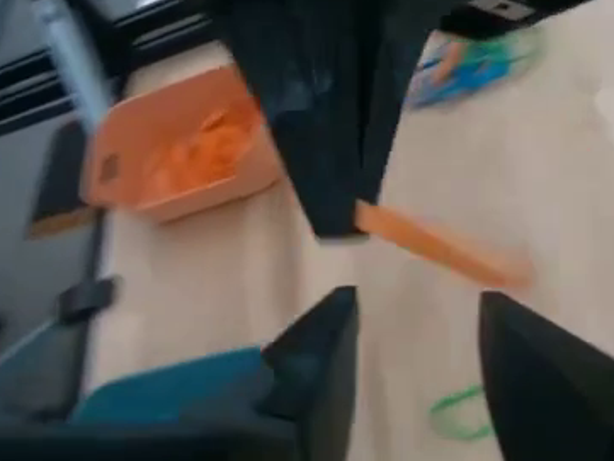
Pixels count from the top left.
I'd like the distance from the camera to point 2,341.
approximately 67.9 in
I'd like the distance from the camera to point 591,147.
approximately 14.1 in
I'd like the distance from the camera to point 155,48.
approximately 23.4 in
